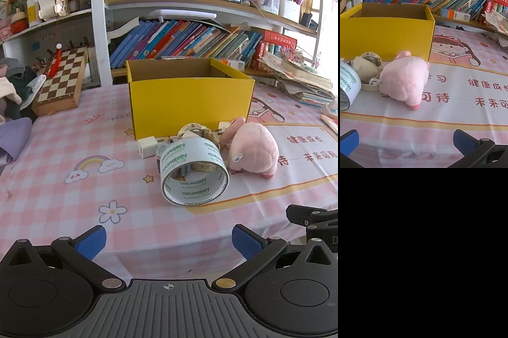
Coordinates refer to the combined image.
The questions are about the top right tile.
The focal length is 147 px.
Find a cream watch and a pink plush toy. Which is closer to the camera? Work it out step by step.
Cream watch: pixel (368, 68), depth ≈ 28.2 cm
Pink plush toy: pixel (405, 81), depth ≈ 22.4 cm
Compare the depths: 22.4 < 28.2
Closer to the camera: pink plush toy
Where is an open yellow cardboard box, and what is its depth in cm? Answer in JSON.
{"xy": [384, 38], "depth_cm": 31.8}
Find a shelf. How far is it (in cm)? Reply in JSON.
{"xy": [473, 24], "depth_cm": 59.9}
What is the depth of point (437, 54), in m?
0.413
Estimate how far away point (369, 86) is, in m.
0.282
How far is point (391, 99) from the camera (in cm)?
27.7
